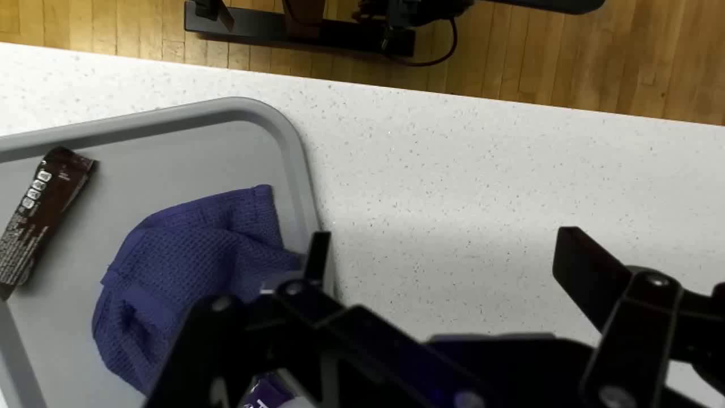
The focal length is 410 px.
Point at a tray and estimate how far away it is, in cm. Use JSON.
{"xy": [182, 153], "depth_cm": 37.1}
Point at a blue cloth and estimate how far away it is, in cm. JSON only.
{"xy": [202, 250], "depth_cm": 34.4}
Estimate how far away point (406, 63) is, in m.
1.231
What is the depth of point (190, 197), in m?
0.379
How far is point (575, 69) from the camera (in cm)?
134.4
